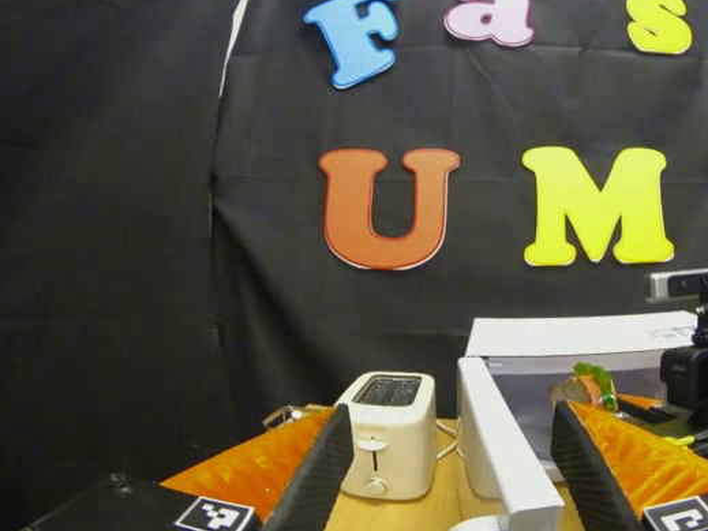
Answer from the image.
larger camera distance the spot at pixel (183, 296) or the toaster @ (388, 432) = The spot at pixel (183, 296).
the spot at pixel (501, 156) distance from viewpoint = 33.8 inches.
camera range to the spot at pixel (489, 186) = 34.1 inches.
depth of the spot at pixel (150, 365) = 32.6 inches.
